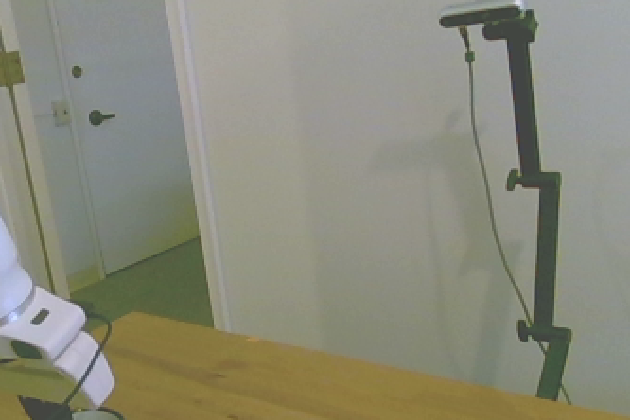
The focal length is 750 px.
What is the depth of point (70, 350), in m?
0.739
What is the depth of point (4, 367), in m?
0.794
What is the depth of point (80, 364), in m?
0.739
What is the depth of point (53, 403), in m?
0.814
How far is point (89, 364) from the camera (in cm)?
74.9
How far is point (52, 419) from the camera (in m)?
0.830
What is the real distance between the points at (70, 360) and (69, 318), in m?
0.041
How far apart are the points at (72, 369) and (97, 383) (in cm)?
3.6
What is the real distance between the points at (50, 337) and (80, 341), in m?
0.038
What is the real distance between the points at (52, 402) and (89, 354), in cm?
9.9
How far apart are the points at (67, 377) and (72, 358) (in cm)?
2.8
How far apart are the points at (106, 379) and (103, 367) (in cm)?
1.4
